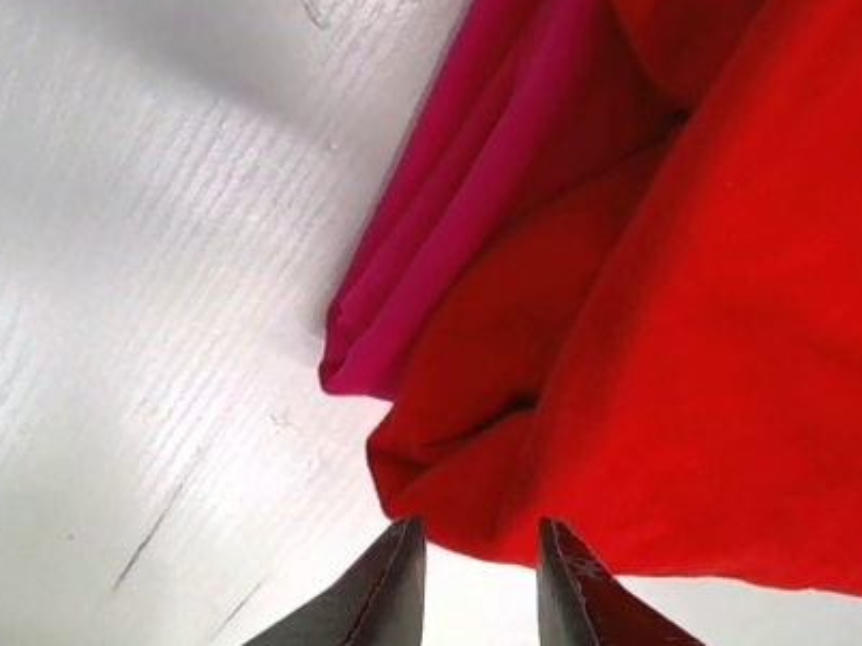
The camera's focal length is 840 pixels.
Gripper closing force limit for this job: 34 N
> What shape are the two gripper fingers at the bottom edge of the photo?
Tapered, narrowing towards the tips
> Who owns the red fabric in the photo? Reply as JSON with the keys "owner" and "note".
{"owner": null, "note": "The photo can't show who owns the red fabric."}
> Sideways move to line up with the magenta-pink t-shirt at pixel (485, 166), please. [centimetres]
Right 0.1 centimetres
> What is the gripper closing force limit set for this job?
34 N
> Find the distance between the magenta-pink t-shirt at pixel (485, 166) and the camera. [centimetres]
15.8 centimetres
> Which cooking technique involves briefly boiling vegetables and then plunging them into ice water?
Blanching
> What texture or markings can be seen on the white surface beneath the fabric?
It has fine, parallel grain-like lines and a few dark scratch-like marks.
